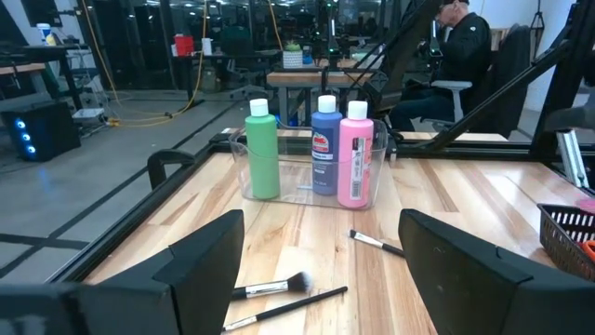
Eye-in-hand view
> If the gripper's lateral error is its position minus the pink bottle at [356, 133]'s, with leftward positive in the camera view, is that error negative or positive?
Positive
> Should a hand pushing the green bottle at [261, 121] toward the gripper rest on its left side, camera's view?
Yes
